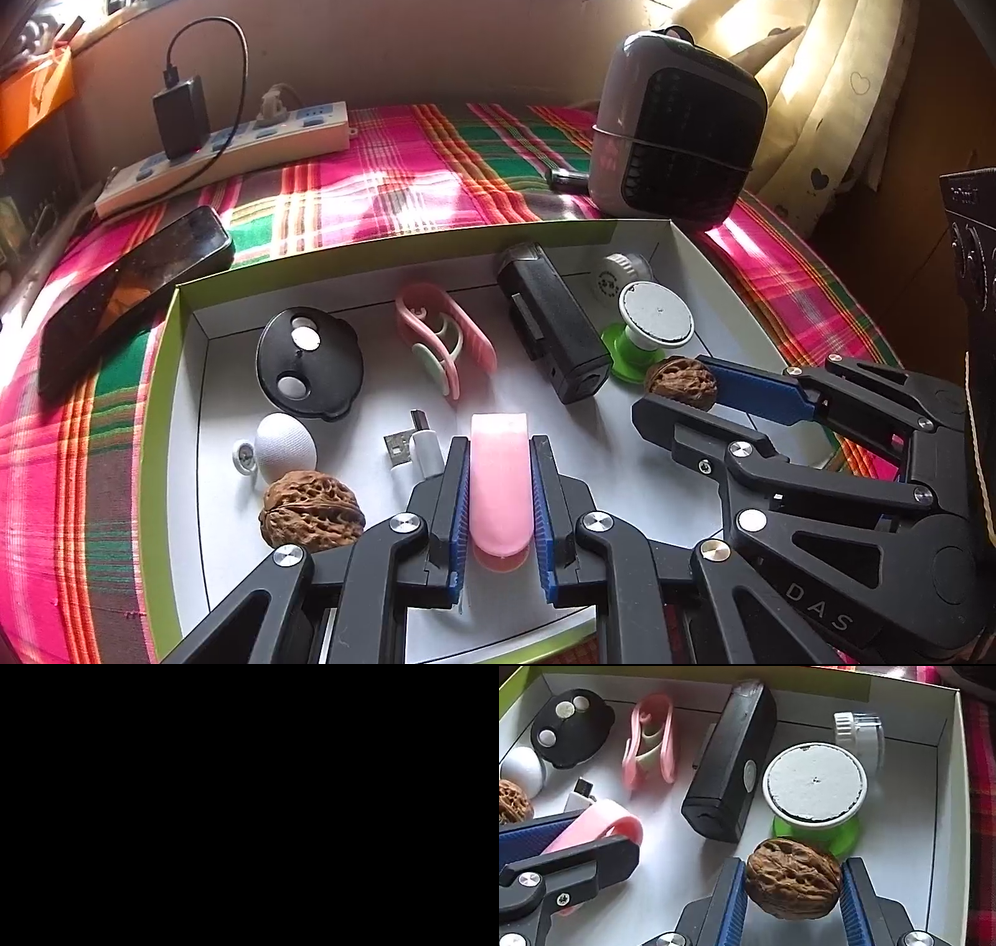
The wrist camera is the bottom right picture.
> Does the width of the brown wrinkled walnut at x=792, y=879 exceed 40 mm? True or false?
false
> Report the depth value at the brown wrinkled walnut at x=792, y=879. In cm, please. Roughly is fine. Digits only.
11
